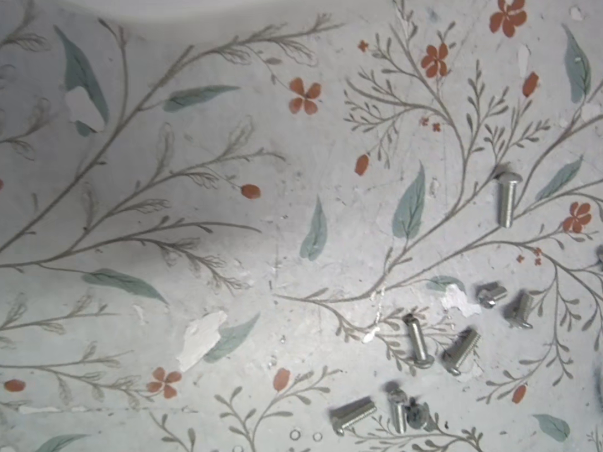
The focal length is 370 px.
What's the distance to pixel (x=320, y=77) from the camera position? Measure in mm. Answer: approximately 155 millimetres
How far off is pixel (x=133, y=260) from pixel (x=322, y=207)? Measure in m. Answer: approximately 0.081 metres
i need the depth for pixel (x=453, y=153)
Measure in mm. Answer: approximately 168 millimetres
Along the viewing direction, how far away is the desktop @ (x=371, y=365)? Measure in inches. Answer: approximately 6.9 inches
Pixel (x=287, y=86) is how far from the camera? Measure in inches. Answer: approximately 6.0 inches
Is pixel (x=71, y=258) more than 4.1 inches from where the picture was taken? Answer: yes
